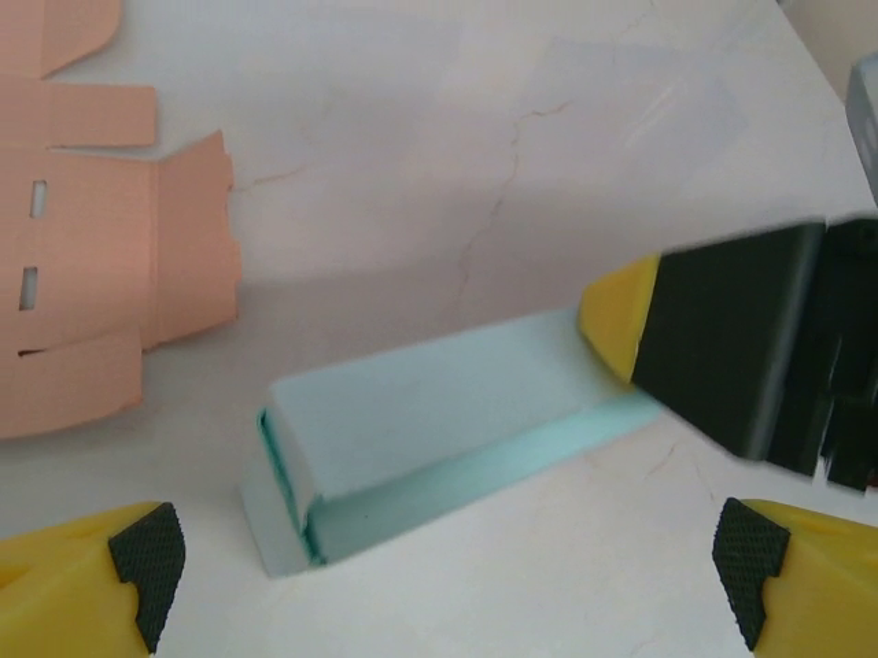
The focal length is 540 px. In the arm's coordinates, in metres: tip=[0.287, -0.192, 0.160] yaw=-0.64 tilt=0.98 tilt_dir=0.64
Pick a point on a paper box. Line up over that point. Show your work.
Paper box: pixel (439, 439)
Spot straight below the gripper: (378, 550)
Error right in the picture ≈ 0.011 m
Error up in the picture ≈ 0.026 m
Picture right, in the arm's axes = (cos(yaw), sin(yaw)) = (cos(-0.64), sin(-0.64)) = (0.802, -0.597)
Picture up, in the arm's axes = (-sin(yaw), cos(yaw)) = (0.597, 0.802)
Move = error right * picture right + error up * picture up = 0.011 * (0.802, -0.597) + 0.026 * (0.597, 0.802) = (0.024, 0.014) m
New position = tip + move = (0.287, -0.192) + (0.024, 0.014) = (0.311, -0.178) m
Distance to move = sqrt(0.024^2 + 0.014^2) = 0.028 m
Lined up to begin with (within 0.02 m)? 0.028 >= 0.02, so no
